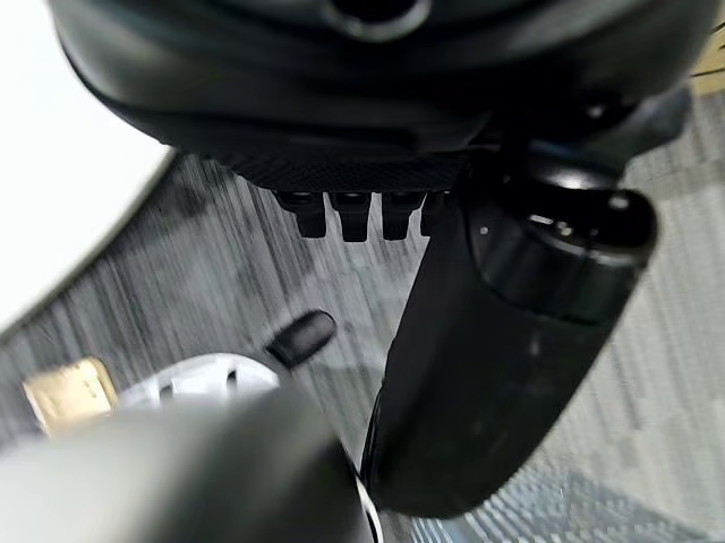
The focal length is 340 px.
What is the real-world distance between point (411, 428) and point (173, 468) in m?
0.047

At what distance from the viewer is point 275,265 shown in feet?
1.986

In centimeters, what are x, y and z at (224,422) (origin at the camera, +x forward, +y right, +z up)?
(8.3, -3.7, -3.3)

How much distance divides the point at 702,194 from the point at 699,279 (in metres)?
0.189

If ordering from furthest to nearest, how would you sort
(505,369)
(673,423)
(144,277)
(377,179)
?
(673,423)
(144,277)
(377,179)
(505,369)

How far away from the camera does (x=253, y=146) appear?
6.1 centimetres

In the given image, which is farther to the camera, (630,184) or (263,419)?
(630,184)

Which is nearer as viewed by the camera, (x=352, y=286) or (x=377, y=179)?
(x=377, y=179)

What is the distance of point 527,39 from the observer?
0.128 feet

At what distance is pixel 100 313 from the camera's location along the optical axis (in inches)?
22.36

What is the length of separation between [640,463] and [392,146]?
90.6cm

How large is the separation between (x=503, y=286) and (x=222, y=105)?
0.048 m

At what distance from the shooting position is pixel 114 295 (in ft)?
1.874

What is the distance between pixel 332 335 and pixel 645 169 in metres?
0.727

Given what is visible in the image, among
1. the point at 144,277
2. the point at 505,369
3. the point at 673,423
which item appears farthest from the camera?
the point at 673,423

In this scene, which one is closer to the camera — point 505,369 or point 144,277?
point 505,369

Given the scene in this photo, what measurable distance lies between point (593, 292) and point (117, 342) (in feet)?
2.313

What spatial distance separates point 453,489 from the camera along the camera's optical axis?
0.071 meters

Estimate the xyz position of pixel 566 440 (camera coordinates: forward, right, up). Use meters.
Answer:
(0.662, 0.364, -0.300)

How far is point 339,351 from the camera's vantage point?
613mm

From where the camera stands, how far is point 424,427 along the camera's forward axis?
66 millimetres

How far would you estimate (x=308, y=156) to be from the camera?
0.211ft

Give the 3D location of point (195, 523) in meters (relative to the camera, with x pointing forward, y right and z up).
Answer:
(0.059, -0.031, -0.041)
